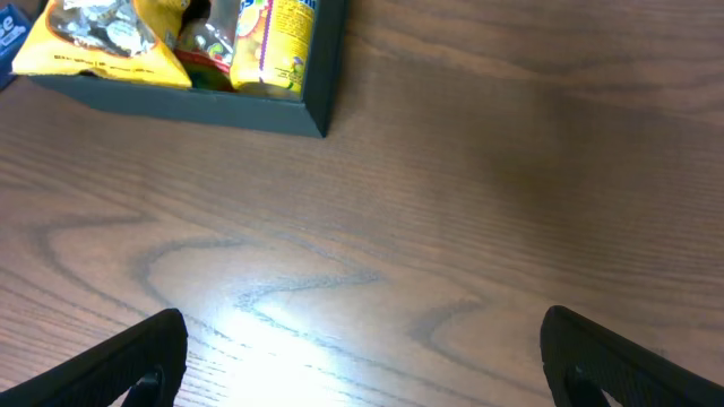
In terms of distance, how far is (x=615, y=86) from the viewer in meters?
0.293

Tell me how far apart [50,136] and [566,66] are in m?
0.444

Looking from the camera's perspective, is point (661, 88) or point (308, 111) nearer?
point (308, 111)

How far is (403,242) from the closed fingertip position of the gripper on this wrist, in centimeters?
19.7

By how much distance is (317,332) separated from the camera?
28.5 cm

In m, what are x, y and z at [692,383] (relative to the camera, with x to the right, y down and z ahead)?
(0.053, 0.029, 0.058)

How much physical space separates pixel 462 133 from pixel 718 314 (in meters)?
0.229

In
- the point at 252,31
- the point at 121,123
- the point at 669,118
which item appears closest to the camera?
the point at 252,31

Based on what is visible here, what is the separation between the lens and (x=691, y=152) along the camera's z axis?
0.283 metres

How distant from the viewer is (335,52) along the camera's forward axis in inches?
11.63

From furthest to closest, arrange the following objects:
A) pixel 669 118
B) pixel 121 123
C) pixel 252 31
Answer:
pixel 121 123 → pixel 669 118 → pixel 252 31

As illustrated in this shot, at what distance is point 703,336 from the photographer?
26.6cm

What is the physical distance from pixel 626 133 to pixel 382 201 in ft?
0.655

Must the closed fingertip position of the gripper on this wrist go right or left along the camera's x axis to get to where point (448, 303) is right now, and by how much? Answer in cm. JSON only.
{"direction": "right", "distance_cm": 6.9}

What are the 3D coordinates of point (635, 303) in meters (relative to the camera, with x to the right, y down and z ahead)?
(0.207, 0.076, 0.272)

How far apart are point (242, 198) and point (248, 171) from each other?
2.3 cm

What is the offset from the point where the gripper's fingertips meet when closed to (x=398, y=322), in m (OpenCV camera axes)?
(0.031, 0.058, 0.187)

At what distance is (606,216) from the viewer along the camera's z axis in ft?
0.922

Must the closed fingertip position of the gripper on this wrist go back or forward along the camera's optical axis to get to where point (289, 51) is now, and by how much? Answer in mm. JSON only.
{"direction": "forward", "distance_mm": 137}

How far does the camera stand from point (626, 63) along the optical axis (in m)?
0.295

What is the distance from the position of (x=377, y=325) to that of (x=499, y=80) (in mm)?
220

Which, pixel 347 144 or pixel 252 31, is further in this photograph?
pixel 347 144

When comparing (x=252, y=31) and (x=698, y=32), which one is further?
(x=698, y=32)

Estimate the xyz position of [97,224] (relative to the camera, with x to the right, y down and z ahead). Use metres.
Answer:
(-0.220, 0.019, 0.307)

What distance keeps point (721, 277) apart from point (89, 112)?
1.723 feet

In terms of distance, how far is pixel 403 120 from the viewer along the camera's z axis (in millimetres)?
301

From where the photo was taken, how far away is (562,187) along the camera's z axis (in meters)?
0.286
